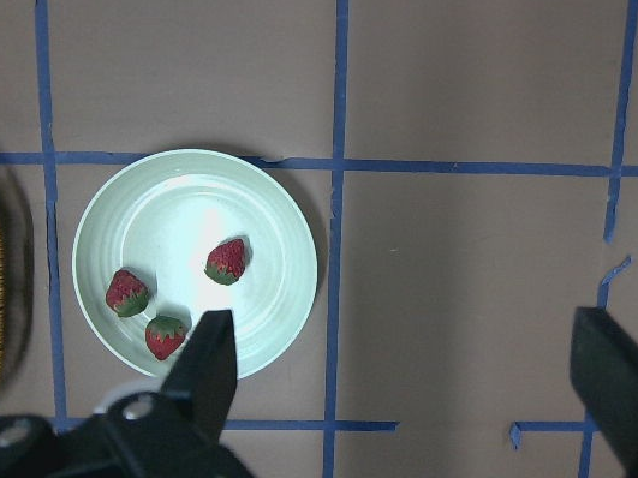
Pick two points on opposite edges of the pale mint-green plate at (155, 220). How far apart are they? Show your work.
Actual size: about 19.4 cm
Opposite edges: (72, 259), (316, 266)
Size in pixels = sqrt((316 - 72)^2 + (266 - 259)^2) = 244 px
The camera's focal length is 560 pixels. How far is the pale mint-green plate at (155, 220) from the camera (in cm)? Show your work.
Depth = focal length * actual size / size in pixels = 560 * 19.4 / 244 = 44.5 cm
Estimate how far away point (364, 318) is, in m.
0.488
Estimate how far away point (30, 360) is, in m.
0.484
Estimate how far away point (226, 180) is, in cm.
45.4
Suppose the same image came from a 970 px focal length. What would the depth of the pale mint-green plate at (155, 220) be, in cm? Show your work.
Depth = focal length * actual size / size in pixels = 970 * 19.4 / 244 = 77.1 cm
